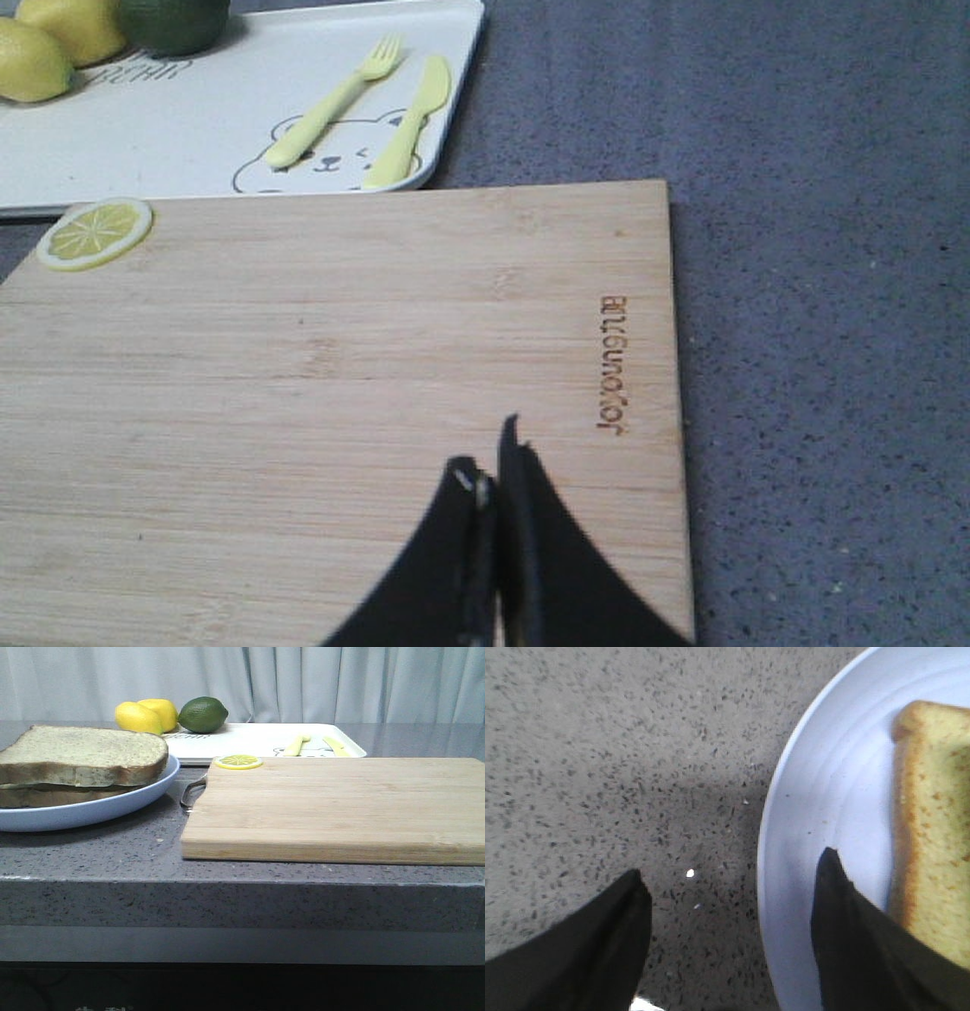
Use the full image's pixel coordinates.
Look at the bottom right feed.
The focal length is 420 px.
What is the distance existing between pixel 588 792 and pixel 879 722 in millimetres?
128

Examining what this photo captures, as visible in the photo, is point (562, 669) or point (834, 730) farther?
point (562, 669)

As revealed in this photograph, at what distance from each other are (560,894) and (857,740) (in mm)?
137

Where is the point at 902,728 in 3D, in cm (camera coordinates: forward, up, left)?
(16.8, 4.0, -7.1)

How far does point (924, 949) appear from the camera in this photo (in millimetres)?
81

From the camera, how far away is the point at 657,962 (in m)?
0.169

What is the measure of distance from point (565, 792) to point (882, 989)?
0.151 metres

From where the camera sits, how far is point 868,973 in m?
0.085

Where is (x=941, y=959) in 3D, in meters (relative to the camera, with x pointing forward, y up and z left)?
(0.078, -0.024, -0.039)

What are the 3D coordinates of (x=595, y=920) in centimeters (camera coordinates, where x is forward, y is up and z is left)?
(8.8, -1.8, 2.7)

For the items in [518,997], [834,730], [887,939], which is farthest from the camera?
[834,730]

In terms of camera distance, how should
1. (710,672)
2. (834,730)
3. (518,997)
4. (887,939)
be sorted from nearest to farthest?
1. (518,997)
2. (887,939)
3. (834,730)
4. (710,672)

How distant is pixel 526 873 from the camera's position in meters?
0.178

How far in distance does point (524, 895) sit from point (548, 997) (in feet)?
0.404

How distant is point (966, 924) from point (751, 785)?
3.77 inches

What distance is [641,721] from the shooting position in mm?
190

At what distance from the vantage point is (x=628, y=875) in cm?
10.9

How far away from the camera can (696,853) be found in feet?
0.583

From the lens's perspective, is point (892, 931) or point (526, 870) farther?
point (526, 870)

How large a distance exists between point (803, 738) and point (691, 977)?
10.1 centimetres

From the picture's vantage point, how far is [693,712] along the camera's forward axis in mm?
191

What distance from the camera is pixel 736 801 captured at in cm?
18.2
